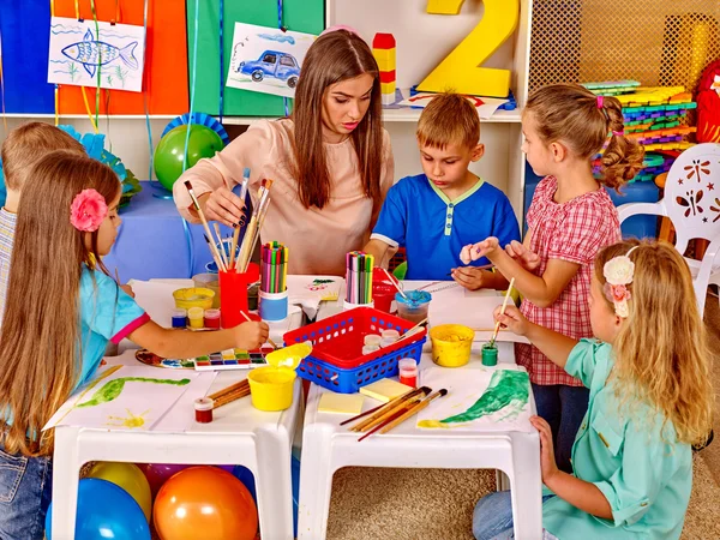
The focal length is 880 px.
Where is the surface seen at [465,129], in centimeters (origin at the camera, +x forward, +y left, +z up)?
(202, -24, 32)

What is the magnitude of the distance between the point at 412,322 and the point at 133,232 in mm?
1474

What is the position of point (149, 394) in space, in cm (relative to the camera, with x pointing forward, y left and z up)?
(137, 33, -19)

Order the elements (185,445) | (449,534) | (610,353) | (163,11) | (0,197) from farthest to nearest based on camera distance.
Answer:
(163,11)
(0,197)
(449,534)
(610,353)
(185,445)

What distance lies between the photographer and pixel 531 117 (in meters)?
1.82

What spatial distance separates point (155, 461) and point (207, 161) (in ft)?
3.41

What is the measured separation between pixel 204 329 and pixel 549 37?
2.14 metres

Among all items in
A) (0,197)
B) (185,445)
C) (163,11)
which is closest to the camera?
(185,445)

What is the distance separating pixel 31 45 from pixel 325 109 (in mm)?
1329

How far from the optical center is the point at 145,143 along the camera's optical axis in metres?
3.35

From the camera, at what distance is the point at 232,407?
1.33 m

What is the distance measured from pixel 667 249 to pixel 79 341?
0.96 m

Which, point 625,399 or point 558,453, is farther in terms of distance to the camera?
point 558,453

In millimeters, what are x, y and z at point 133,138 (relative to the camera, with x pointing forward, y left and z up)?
(3344, 862, 501)

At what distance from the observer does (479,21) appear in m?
3.29

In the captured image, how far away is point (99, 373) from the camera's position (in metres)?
1.46

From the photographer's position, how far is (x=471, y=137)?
6.66 ft

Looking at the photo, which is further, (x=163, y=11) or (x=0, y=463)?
(x=163, y=11)

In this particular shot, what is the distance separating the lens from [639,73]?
332 cm

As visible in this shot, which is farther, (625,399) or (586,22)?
(586,22)

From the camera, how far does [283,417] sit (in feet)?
4.25

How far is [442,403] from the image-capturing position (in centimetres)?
134

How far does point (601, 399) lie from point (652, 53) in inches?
87.2
